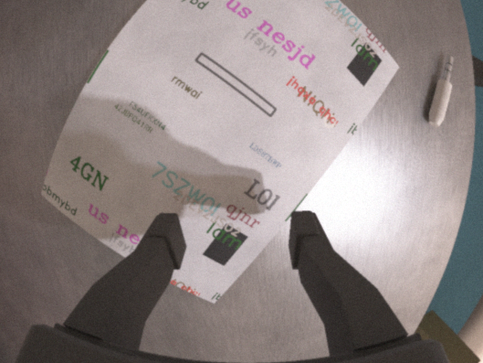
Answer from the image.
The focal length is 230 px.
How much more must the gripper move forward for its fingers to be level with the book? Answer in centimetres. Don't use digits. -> Three centimetres.
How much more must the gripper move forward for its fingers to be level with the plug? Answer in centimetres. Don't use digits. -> Six centimetres.
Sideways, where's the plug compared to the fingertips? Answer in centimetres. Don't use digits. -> Fifteen centimetres to the right.
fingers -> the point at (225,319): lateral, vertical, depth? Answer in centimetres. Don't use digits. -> One centimetre to the left, then eleven centimetres down, then one centimetre forward.
